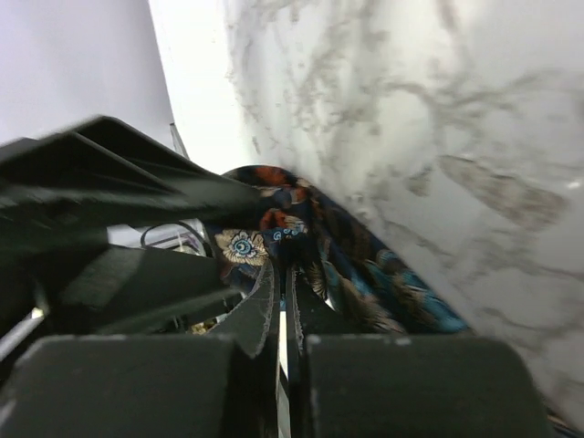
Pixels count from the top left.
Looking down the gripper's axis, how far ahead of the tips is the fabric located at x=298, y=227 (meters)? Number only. 0.009
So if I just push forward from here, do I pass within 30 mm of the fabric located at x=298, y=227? yes
